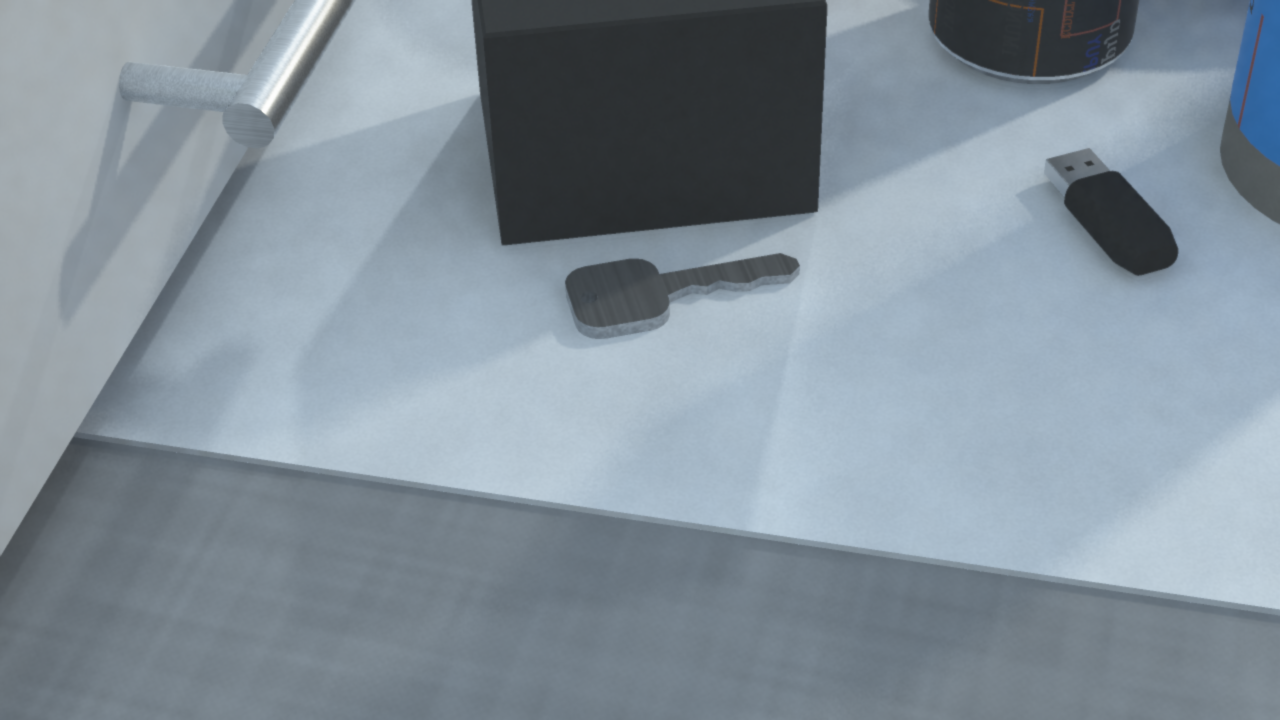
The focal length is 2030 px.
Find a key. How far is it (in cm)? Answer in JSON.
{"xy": [651, 293], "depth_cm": 45.6}
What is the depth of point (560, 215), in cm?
47.0
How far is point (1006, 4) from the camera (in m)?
0.500
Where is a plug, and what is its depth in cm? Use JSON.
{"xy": [1113, 212], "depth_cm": 46.5}
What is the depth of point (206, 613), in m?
0.396
